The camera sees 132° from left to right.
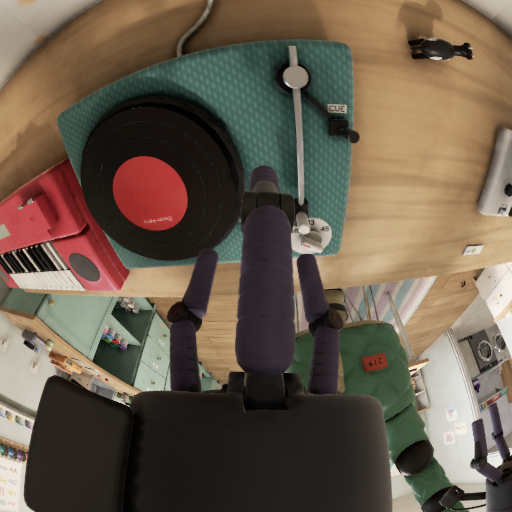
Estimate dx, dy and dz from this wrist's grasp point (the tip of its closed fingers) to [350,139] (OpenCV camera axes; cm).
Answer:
(6.8, -7.9, 0.8)

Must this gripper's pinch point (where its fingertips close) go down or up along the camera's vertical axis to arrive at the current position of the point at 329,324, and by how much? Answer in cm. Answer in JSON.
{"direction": "down", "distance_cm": 4.3}

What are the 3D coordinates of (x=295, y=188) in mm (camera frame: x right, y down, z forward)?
(40, -68, 214)

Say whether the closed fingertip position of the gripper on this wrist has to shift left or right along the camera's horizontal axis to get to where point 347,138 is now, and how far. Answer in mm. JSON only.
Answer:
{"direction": "right", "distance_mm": 66}

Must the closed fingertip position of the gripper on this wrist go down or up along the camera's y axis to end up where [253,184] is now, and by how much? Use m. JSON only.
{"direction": "up", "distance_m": 0.024}

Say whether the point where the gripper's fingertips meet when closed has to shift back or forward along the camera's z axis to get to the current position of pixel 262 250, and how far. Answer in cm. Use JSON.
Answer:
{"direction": "back", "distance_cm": 7.7}

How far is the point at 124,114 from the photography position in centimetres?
14.0

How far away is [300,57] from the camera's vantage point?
5.04 inches

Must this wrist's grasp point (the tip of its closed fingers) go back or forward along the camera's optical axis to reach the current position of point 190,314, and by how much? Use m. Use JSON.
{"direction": "back", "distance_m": 0.019}

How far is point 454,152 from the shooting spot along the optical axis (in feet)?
0.697

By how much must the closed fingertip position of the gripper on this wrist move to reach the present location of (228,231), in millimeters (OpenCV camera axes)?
(-31, -19, 105)

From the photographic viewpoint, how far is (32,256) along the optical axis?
11.54 inches

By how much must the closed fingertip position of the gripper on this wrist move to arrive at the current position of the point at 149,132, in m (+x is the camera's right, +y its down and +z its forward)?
(-0.092, -0.098, 0.023)

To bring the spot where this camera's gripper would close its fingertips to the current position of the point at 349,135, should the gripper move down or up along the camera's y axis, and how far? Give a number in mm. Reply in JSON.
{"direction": "up", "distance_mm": 81}

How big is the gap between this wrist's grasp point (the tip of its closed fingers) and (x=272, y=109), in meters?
0.123

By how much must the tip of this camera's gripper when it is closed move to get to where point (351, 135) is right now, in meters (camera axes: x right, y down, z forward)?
(0.068, -0.081, 0.005)

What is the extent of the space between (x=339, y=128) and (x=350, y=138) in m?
0.031

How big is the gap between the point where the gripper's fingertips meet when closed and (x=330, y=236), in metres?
0.150
